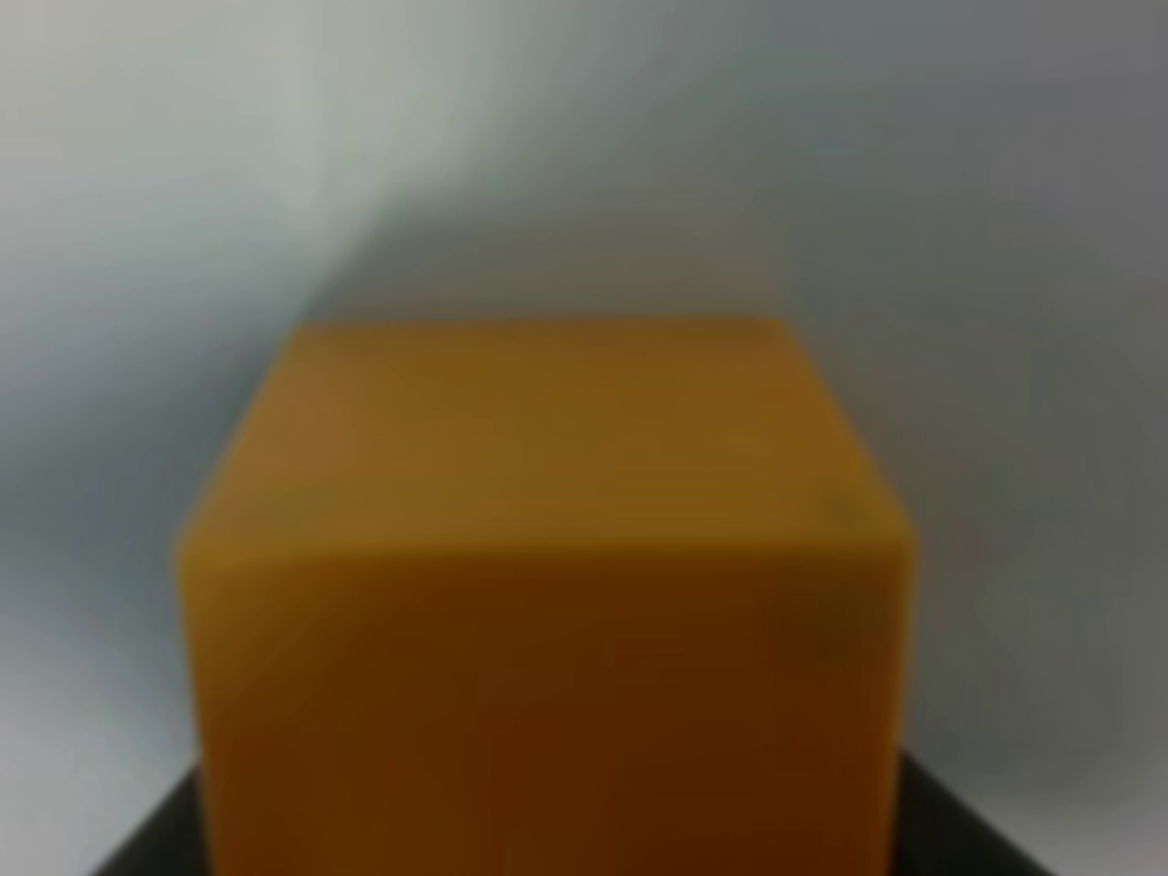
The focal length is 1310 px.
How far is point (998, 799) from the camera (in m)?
0.102
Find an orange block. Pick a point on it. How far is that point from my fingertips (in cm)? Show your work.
Where the fingertips would meet: at (508, 752), depth ≈ 12.0 cm
Orange block: at (681, 708), depth ≈ 8.2 cm
Forward = object depth − fingertip depth = 8.2 − 12.0 = -3.8 cm
Right of the fingertips ≈ 1.0 cm
Down from the fingertips ≈ -1.2 cm
Total distance = √(forward² + right² + down²) = √((-3.8)² + 1.0² + (-1.2)²) = 4.1 cm
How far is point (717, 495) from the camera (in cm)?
8.2
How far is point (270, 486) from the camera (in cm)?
8.5
